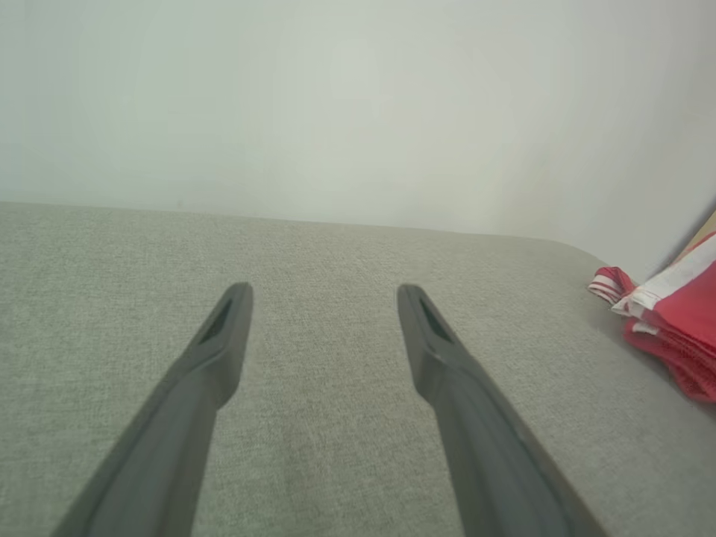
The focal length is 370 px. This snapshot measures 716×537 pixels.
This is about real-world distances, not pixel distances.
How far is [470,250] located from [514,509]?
38.4 cm

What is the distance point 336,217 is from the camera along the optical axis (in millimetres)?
585

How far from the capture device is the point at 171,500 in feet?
0.182

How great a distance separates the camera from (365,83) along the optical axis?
49.5 cm

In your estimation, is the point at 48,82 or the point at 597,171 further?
the point at 597,171

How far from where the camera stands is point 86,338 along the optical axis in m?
0.152

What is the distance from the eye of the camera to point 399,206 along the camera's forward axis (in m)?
0.631

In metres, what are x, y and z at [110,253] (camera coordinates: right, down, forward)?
(-0.161, -0.011, 0.215)

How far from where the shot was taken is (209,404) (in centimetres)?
7.4

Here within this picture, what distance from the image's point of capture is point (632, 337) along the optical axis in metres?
0.334

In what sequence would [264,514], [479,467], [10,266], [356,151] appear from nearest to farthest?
[479,467] < [264,514] < [10,266] < [356,151]

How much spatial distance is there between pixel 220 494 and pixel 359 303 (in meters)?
0.151

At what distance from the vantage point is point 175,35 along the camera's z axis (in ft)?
1.223

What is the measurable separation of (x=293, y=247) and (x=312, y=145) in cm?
26.0

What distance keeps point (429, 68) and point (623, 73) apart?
0.408 m

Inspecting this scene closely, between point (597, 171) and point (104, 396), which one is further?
point (597, 171)

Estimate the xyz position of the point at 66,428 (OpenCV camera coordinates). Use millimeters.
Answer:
(-109, 60, 117)

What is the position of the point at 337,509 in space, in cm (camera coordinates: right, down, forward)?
(-0.7, 9.2, 13.2)

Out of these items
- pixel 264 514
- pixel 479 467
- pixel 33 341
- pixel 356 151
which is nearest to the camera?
pixel 479 467

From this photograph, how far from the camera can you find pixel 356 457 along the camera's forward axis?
0.152 metres

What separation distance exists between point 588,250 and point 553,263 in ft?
1.815

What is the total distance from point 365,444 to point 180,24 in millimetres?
448
